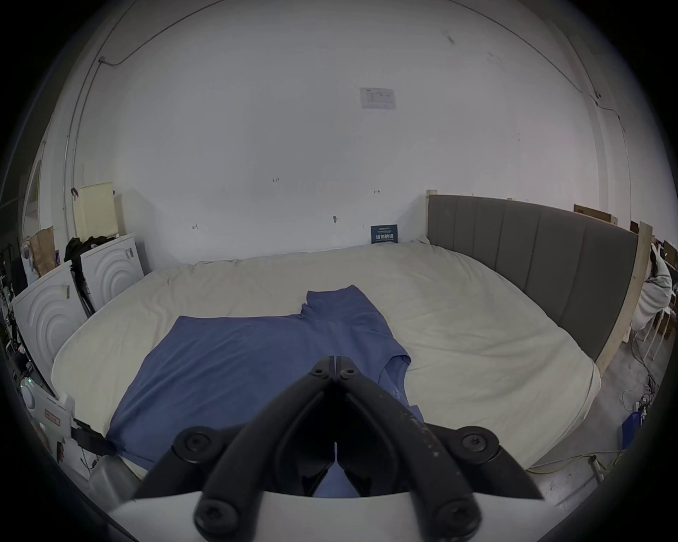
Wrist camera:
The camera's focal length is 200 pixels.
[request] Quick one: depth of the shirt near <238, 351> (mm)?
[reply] 409
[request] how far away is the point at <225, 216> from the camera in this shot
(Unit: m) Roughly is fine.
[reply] 1.14
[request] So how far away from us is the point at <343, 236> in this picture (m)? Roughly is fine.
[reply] 1.24
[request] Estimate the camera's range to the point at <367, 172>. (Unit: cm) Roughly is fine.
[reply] 111
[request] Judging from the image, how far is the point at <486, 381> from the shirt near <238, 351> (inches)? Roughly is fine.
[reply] 21
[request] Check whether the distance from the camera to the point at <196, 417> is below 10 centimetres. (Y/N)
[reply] N
